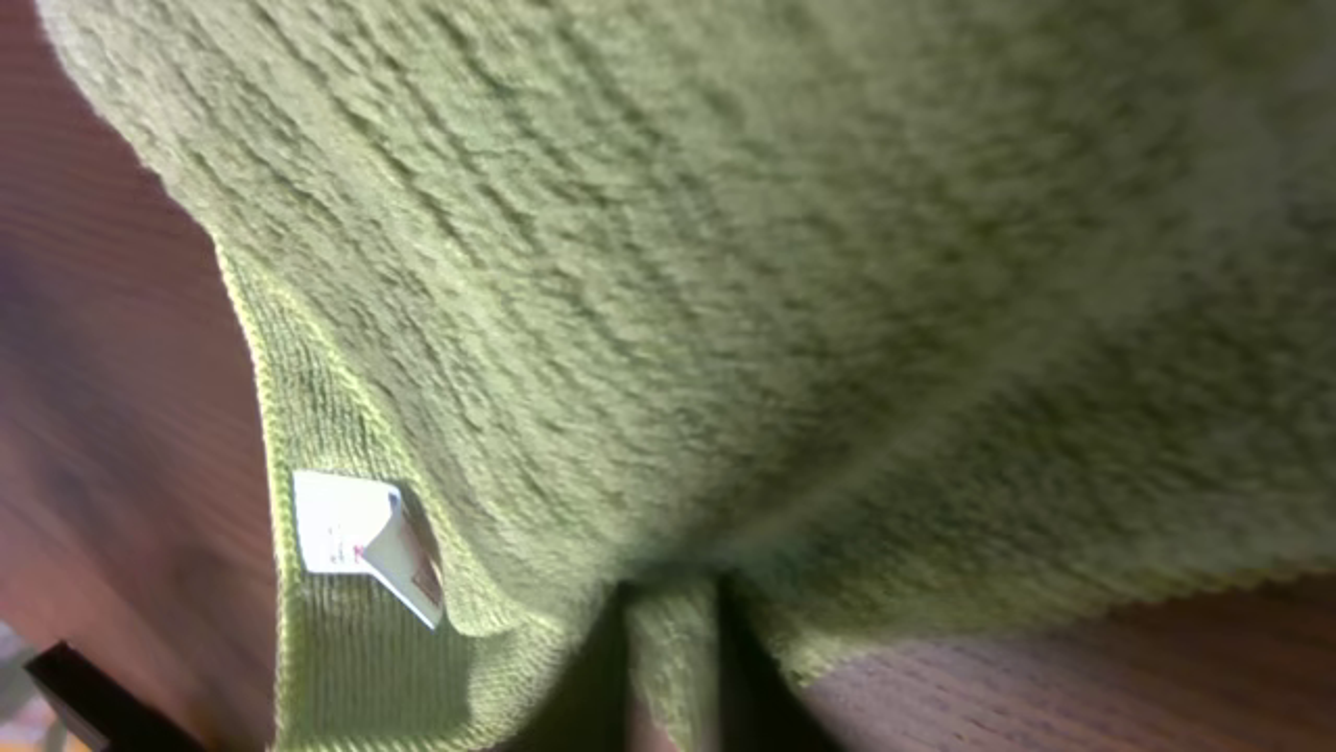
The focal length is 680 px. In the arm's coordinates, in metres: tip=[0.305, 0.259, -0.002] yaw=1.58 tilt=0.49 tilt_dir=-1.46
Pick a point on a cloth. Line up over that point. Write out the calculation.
Cloth: pixel (1013, 262)
Spot straight below the gripper: (695, 572)
Offset right in the picture ≈ 0.033 m
Offset up in the picture ≈ 0.056 m
Picture right, in the arm's axes = (cos(yaw), sin(yaw)) = (cos(1.58), sin(1.58)) = (-0.009, 1.000)
Picture up, in the arm's axes = (-sin(yaw), cos(yaw)) = (-1.000, -0.009)
Move = offset right × picture right + offset up × picture up = 0.033 × (-0.009, 1.000) + 0.056 × (-1.000, -0.009) = (-0.056, 0.032) m
Goal = tip + move = (0.305, 0.259) + (-0.056, 0.032) = (0.249, 0.291) m
Distance to move = √((-0.056)² + 0.032²) = 0.064 m
Lined up before moving (within 0.02 m)? 0.064 ≥ 0.02, so no
